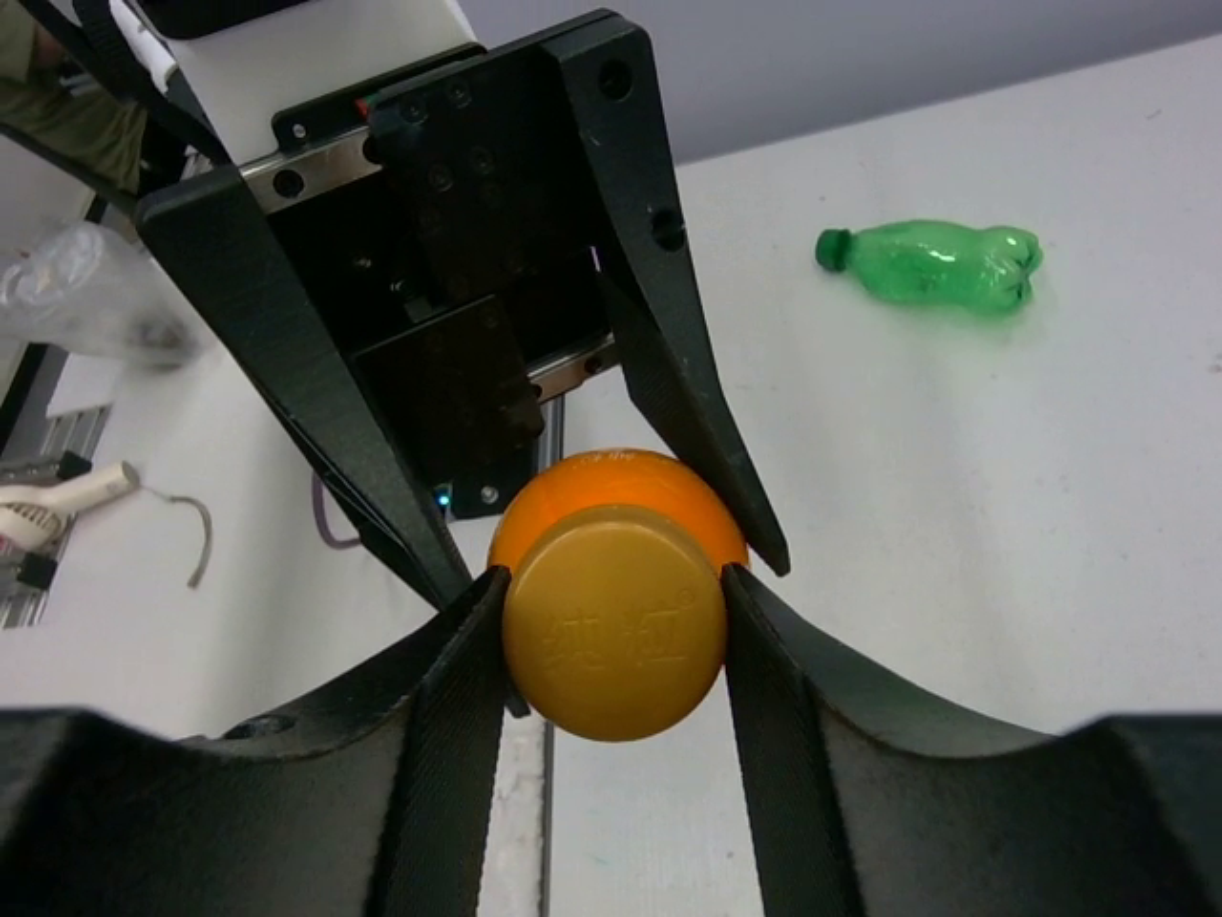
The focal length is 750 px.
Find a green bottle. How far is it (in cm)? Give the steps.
Position in the image: (919, 262)
Opposite edges: (815, 256), (1030, 273)
Size in the image = √((1030 − 815)² + (273 − 256)²) = 216 px
Real size ≈ 15.7 cm
Distance = focal length × real size ÷ size in the image = 750 × 15.7 ÷ 216 = 54.5 cm
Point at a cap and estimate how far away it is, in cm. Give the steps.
Position in the image: (613, 625)
Opposite edges: (614, 507), (614, 740)
Size in the image = 740 − 507 = 233 px
Real size ≈ 4.0 cm
Distance = focal length × real size ÷ size in the image = 750 × 4.0 ÷ 233 = 12.9 cm
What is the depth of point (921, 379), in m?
0.544
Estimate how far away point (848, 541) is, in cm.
50.6
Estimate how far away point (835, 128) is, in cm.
67.7
